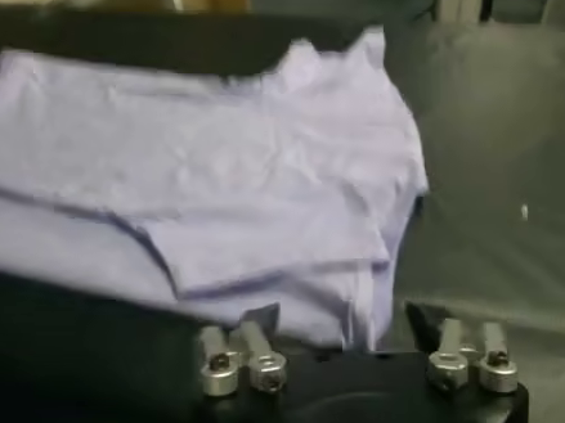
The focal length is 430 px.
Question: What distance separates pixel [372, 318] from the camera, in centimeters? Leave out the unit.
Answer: 26.7

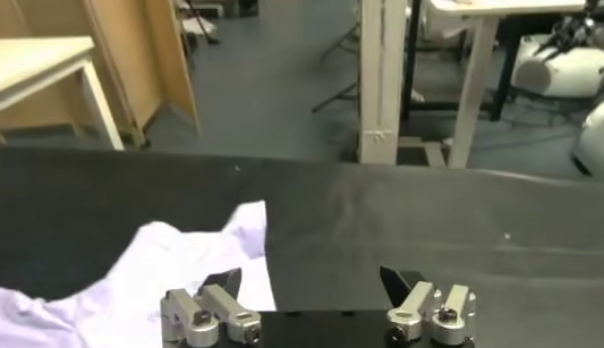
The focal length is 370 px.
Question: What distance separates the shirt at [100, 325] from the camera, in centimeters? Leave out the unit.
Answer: 28.0

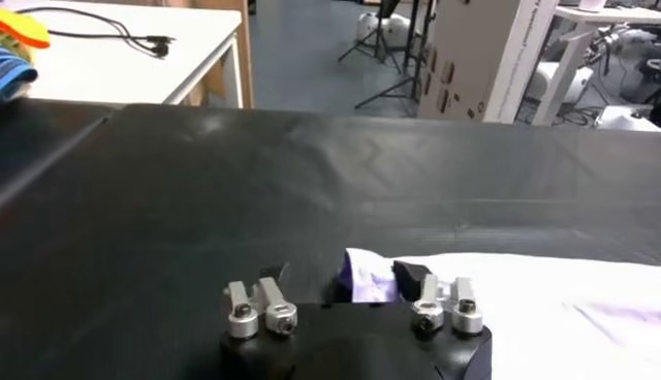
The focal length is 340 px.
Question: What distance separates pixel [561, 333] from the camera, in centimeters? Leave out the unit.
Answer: 20.0

